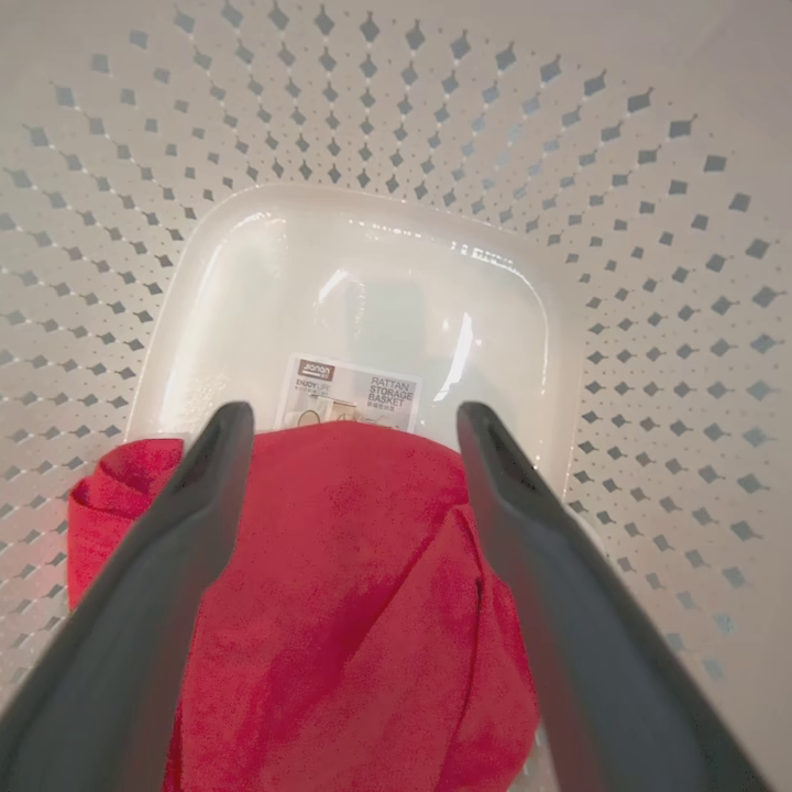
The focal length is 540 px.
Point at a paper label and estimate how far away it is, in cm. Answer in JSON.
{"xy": [351, 397], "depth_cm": 24.9}
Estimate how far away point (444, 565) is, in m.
0.195
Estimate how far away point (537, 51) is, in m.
0.140
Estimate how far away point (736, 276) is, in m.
0.150
